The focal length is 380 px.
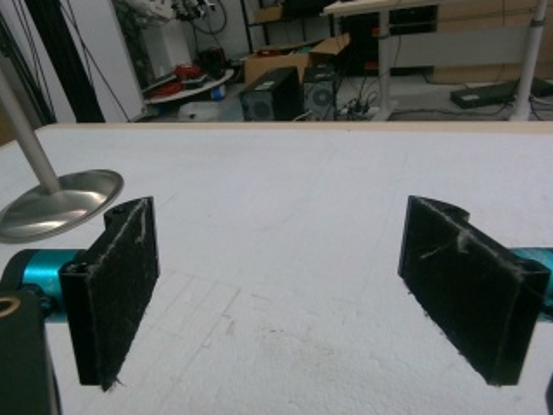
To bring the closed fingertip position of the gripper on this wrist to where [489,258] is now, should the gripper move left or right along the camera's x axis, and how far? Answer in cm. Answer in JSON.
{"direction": "right", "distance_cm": 4.2}

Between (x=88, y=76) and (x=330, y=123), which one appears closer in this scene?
(x=330, y=123)

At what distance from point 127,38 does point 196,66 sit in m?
0.536

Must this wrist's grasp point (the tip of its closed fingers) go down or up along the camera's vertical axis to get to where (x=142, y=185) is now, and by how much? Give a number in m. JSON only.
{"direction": "up", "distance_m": 0.030}

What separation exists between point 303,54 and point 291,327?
2.502 metres

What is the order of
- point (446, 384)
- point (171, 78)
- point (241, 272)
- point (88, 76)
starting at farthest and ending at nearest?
point (171, 78) > point (88, 76) > point (241, 272) > point (446, 384)

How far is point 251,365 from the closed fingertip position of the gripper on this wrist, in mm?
119

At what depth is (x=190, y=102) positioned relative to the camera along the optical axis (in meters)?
2.849

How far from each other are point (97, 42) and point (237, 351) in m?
2.660

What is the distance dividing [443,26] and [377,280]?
227.7cm

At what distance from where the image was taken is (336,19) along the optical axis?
2685mm

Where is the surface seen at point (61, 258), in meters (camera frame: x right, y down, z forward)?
(-0.044, 0.011, 0.073)

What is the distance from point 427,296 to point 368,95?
2444 mm

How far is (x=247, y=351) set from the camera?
0.208 m

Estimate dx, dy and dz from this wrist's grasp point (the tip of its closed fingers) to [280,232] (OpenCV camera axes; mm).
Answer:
(5, 13, 184)

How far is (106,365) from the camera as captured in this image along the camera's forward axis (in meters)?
0.071

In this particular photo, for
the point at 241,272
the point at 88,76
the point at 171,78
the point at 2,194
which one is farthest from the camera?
the point at 171,78

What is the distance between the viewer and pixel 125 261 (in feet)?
0.266

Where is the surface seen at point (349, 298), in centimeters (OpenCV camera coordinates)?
(4.4, 5.5, 23.2)

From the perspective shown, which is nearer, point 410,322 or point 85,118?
point 410,322

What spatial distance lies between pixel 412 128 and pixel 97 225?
0.351 metres

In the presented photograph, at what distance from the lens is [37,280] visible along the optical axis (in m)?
0.069

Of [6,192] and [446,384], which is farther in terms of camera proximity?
[6,192]

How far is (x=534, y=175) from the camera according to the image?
313 mm

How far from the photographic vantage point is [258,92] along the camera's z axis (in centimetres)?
170.6

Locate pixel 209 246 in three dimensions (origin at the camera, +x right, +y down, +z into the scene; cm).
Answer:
(-5.3, 3.1, 29.5)

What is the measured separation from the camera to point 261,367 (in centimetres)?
19.9
